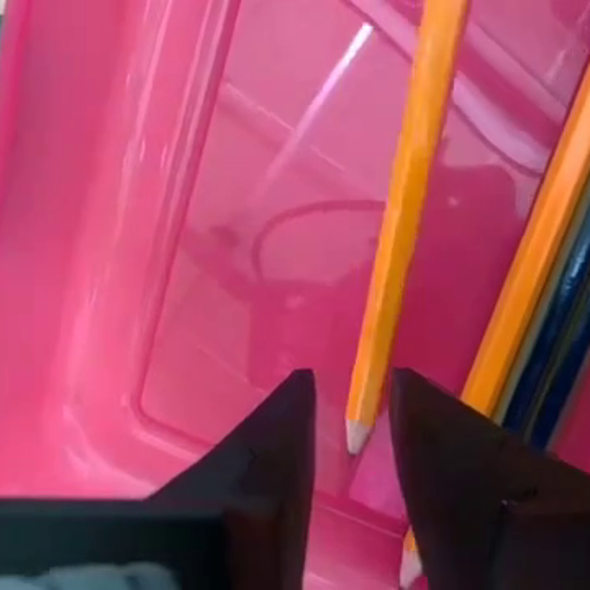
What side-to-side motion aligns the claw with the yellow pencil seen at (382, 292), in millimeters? Close to 5 mm right.
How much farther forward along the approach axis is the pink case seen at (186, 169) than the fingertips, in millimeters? 54 mm from the fingertips.
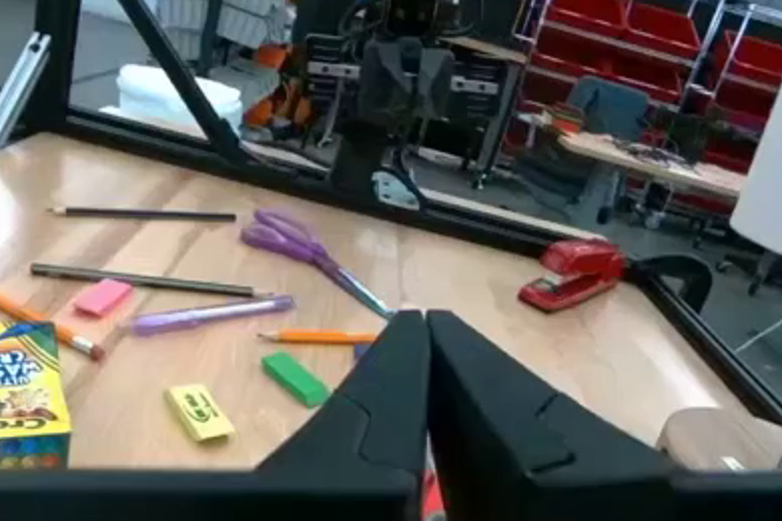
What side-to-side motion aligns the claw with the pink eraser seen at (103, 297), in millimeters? Close to 184 mm left.
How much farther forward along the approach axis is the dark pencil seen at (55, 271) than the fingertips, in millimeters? 317 mm from the fingertips.
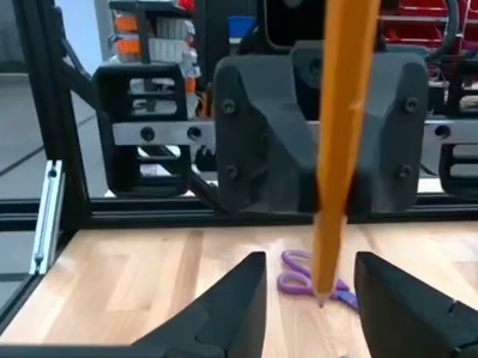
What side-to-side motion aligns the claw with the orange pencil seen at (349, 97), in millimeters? Close to 3 mm right.
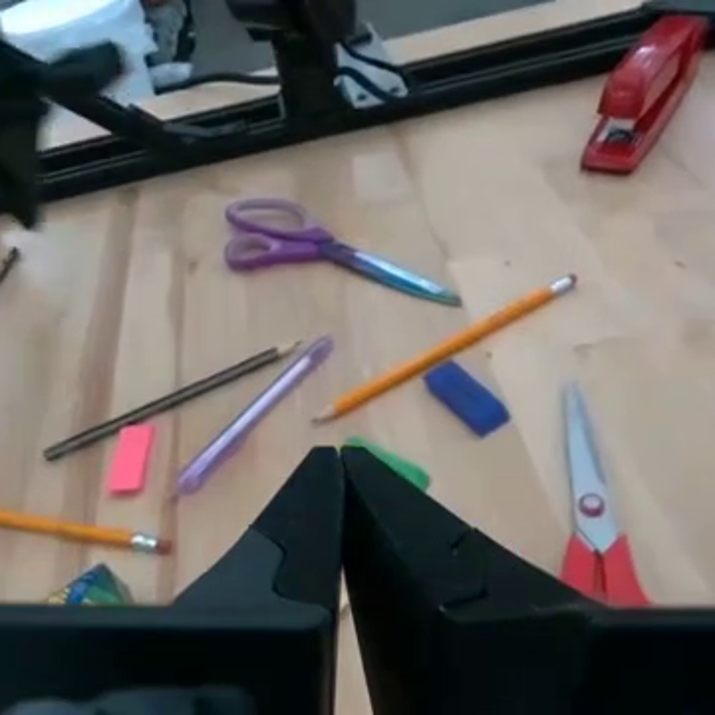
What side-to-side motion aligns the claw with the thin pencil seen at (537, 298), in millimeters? Close to 149 mm right.
